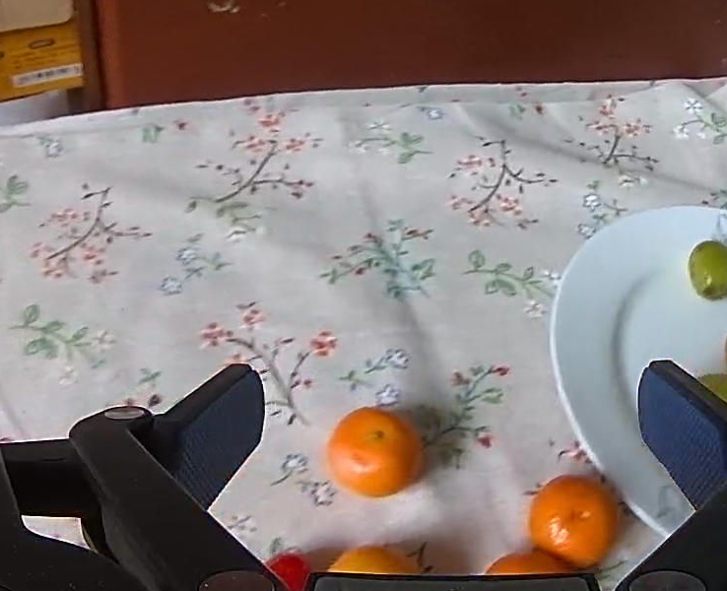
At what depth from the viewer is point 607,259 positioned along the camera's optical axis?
33.2cm

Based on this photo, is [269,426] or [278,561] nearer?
[278,561]

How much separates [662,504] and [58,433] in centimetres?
22.9

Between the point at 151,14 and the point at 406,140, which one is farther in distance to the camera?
the point at 406,140

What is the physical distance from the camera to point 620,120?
417 millimetres

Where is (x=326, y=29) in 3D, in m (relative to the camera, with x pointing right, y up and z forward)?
(-0.020, 0.132, 0.351)

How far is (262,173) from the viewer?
35.6 centimetres

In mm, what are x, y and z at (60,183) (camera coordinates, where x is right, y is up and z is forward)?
(-150, 50, 337)

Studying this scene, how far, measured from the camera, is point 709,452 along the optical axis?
4.07 inches

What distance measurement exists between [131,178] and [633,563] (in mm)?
281

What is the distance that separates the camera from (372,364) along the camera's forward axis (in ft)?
0.977

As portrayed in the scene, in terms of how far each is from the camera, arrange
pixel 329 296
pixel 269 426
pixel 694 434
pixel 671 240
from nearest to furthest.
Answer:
1. pixel 694 434
2. pixel 269 426
3. pixel 329 296
4. pixel 671 240

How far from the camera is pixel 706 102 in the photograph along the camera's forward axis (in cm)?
41.5

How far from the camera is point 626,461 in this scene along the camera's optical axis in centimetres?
26.6

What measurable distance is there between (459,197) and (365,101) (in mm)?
76

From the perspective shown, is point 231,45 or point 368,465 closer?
point 368,465

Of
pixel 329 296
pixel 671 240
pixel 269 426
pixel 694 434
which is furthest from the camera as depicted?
pixel 671 240

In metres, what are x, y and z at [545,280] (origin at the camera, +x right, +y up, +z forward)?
(0.084, 0.006, 0.336)

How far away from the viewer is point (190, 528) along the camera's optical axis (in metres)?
0.077

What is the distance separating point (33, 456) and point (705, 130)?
1.394ft

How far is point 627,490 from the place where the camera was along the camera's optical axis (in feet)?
0.838

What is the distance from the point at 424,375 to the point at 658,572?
234 mm

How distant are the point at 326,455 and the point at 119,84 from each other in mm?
213
